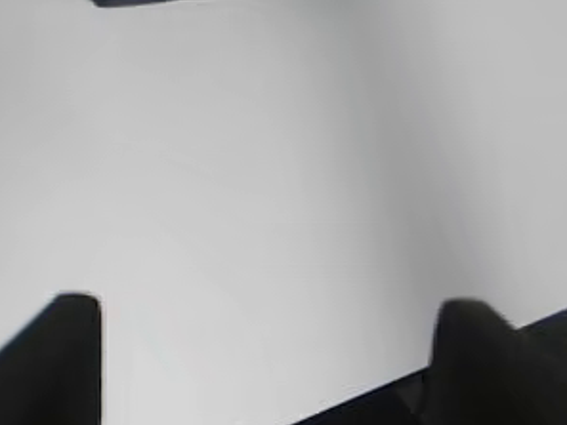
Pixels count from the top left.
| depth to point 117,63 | 40 centimetres. |
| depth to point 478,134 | 44 centimetres. |
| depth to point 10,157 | 39 centimetres. |
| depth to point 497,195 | 45 centimetres. |
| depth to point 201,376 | 41 centimetres. |
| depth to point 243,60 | 41 centimetres. |
